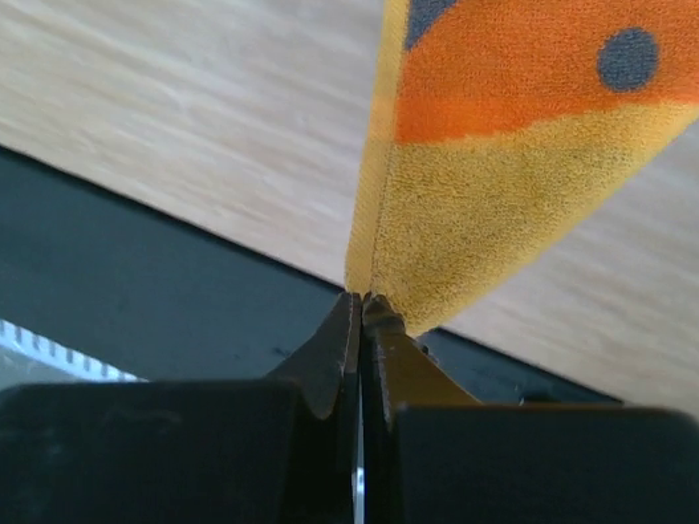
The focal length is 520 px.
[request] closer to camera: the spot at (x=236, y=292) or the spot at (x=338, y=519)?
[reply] The spot at (x=236, y=292) and the spot at (x=338, y=519) differ in depth, and the closer of them is the spot at (x=338, y=519).
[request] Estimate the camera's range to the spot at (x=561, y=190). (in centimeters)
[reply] Seen from the camera, the spot at (x=561, y=190) lies at a depth of 17.5 centimeters.
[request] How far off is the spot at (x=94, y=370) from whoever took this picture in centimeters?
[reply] The estimated depth of the spot at (x=94, y=370) from the camera is 31.3 centimeters.
